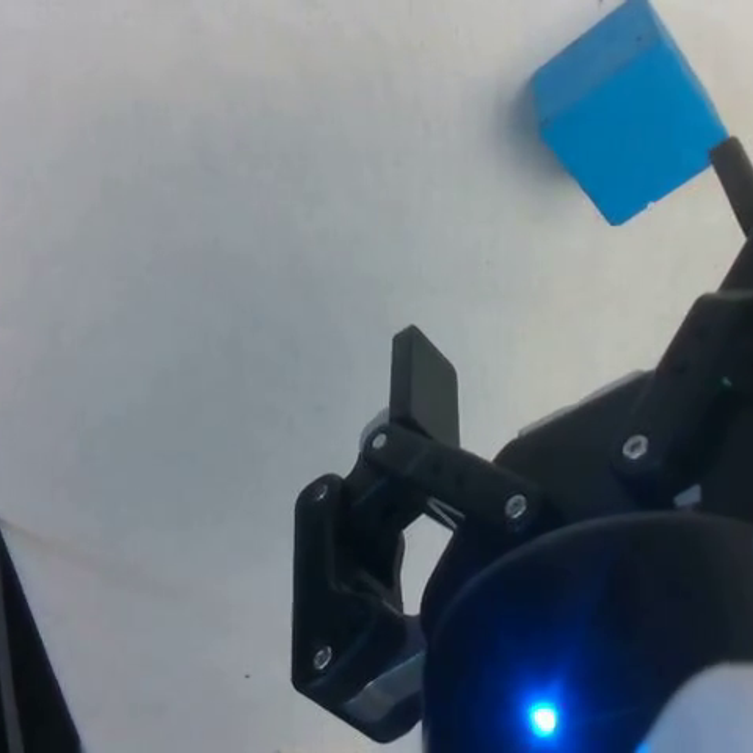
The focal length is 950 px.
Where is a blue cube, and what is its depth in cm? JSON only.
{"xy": [626, 107], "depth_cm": 31.9}
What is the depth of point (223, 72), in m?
0.367
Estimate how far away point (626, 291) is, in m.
0.424
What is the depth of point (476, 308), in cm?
43.2
